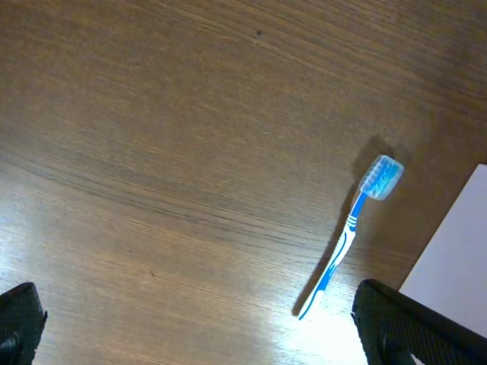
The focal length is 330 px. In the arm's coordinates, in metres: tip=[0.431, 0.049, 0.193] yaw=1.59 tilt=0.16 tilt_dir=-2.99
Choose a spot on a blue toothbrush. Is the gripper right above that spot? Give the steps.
Blue toothbrush: pixel (381, 176)
Spot straight below the gripper: (206, 153)
Offset right in the image ≈ 0.150 m
Offset up in the image ≈ -0.015 m
Image right, in the arm's axes = (cos(yaw), sin(yaw)) = (cos(1.59), sin(1.59)) = (-0.019, 1.000)
Image up, in the arm's axes = (-sin(yaw), cos(yaw)) = (-1.000, -0.019)
Move = offset right × image right + offset up × image up = 0.150 × (-0.019, 1.000) + (-0.015) × (-1.000, -0.019) = (0.012, 0.150) m
New position = tip + move = (0.431, 0.049) + (0.012, 0.150) = (0.443, 0.199) m
Length of the move = √(0.012² + 0.150²) = 0.150 m
Lined up (within 0.02 m)? 0.150 ≥ 0.02, so no
